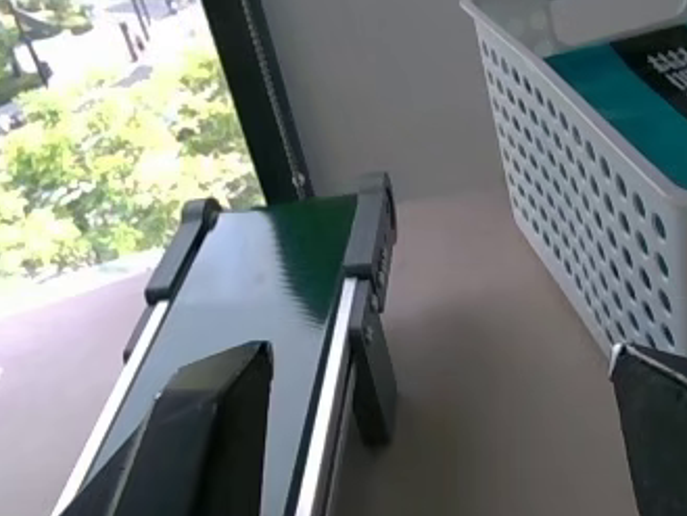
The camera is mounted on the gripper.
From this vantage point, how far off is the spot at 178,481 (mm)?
66 mm
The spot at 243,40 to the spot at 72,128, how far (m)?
0.514 m
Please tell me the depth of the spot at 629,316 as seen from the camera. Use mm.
308 mm
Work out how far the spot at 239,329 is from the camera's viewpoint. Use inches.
12.6 in
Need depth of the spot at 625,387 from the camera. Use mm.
99 mm
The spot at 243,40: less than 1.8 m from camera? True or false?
true
